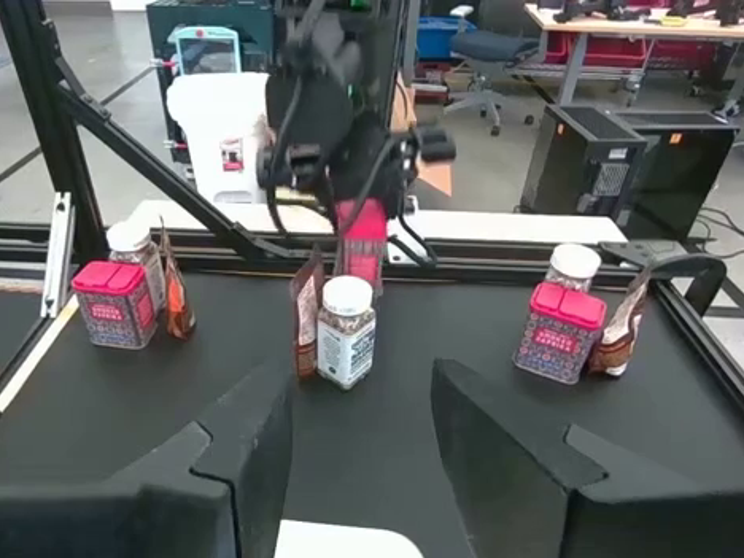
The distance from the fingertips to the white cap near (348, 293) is 35.8 centimeters.
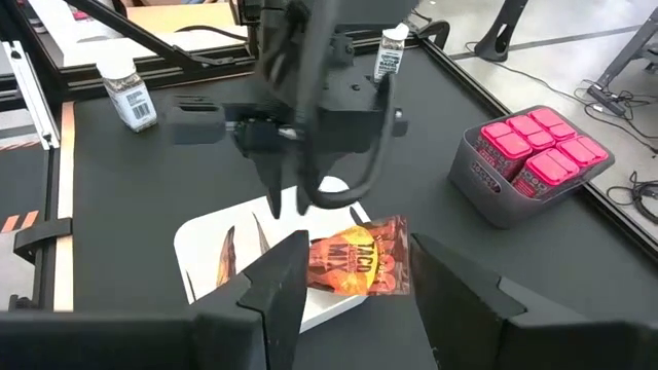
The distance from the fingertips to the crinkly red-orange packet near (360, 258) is 24.7 centimeters.
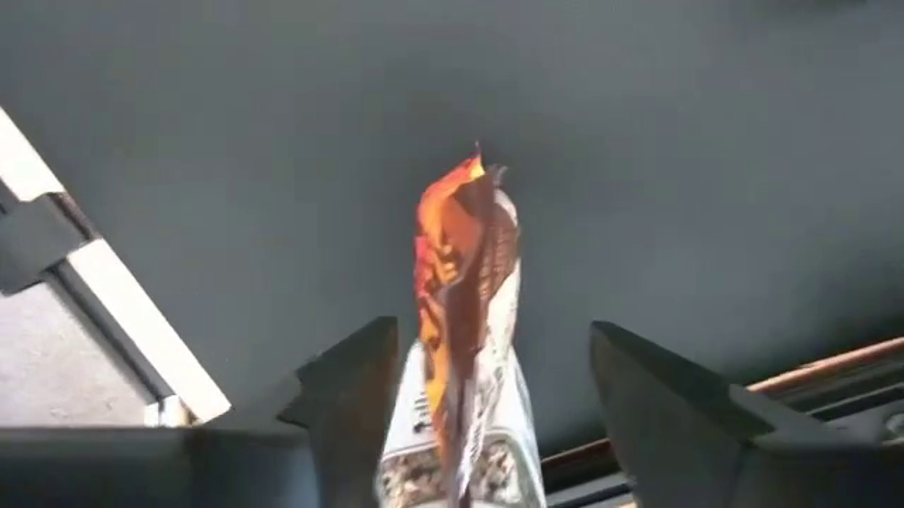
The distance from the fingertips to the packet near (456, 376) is 1.7 centimeters.
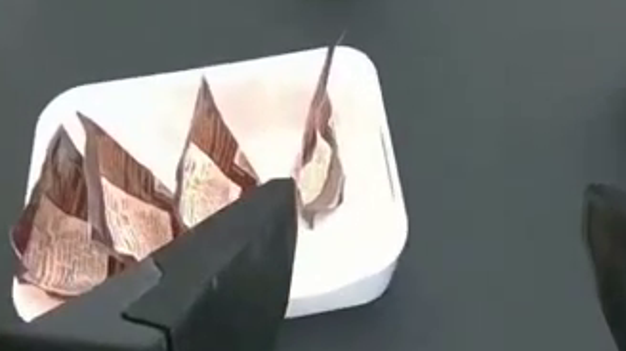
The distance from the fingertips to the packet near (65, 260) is 25.3 centimeters.
